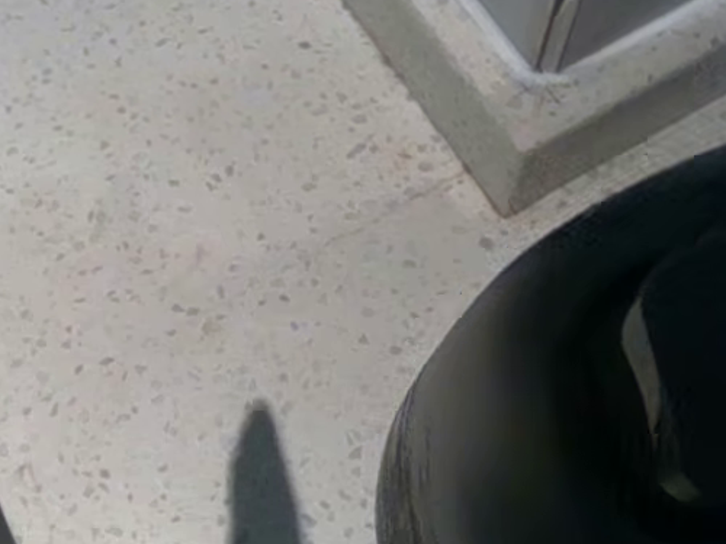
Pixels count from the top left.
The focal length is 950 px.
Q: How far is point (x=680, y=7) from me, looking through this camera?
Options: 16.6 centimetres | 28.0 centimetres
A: 28.0 centimetres
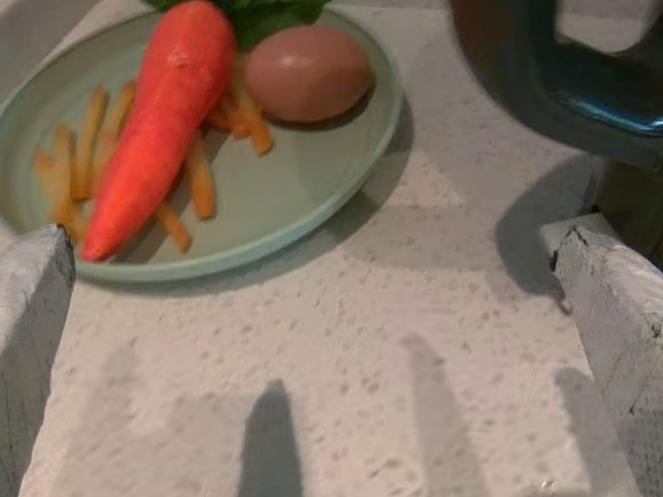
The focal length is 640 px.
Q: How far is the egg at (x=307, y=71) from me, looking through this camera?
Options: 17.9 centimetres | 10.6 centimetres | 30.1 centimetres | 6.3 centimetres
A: 30.1 centimetres
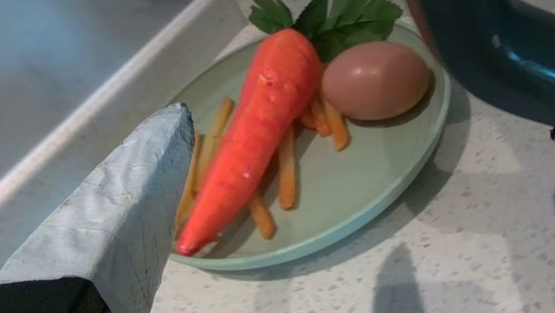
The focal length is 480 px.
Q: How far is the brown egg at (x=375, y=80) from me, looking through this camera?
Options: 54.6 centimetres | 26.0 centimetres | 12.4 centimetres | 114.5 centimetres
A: 26.0 centimetres
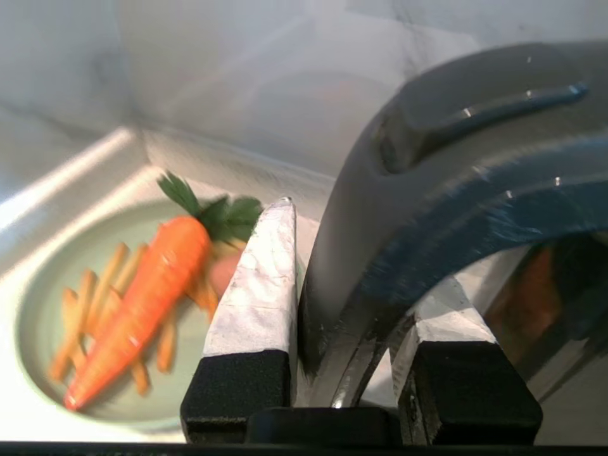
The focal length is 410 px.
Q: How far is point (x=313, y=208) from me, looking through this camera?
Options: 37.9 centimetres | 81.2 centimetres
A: 37.9 centimetres
